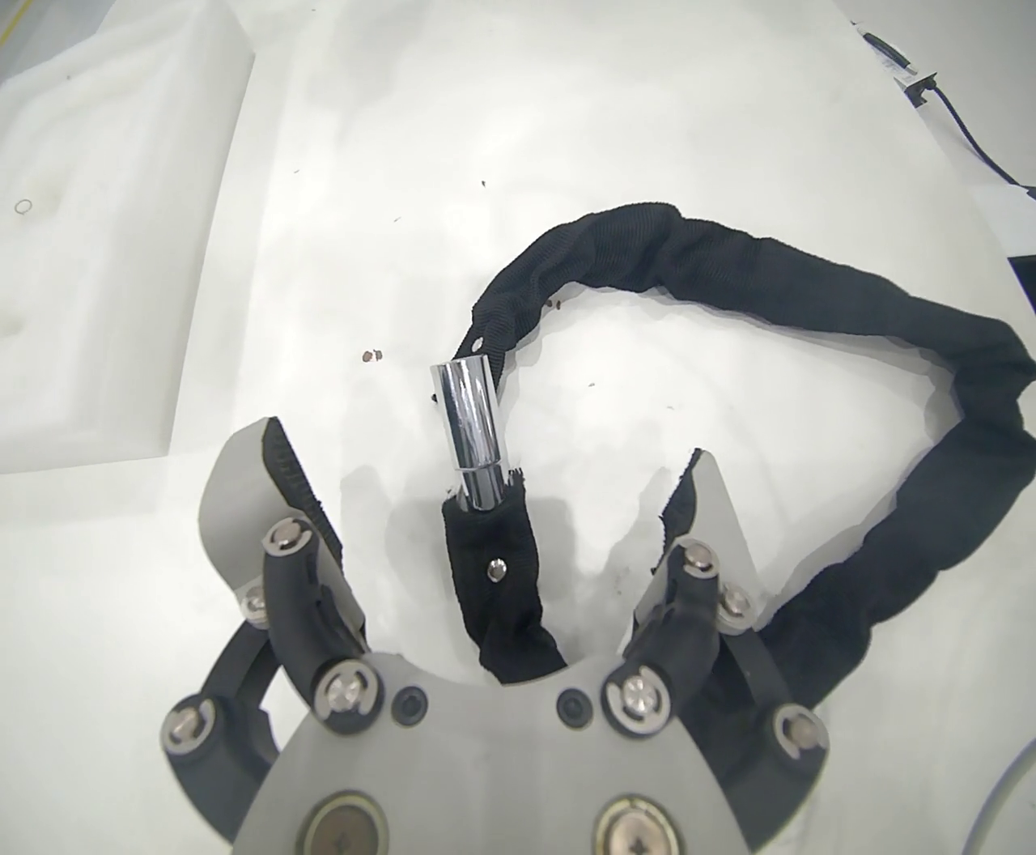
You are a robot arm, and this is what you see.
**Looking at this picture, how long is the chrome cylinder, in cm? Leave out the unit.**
4.8

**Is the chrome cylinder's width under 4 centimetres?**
Yes

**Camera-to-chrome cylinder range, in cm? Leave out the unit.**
12.0

